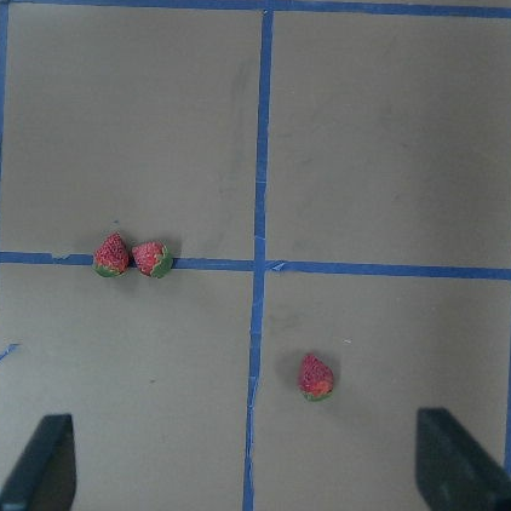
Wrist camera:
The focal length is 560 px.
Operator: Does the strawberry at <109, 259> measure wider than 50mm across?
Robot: Nope.
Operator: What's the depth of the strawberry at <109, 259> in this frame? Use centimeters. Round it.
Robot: 48cm.
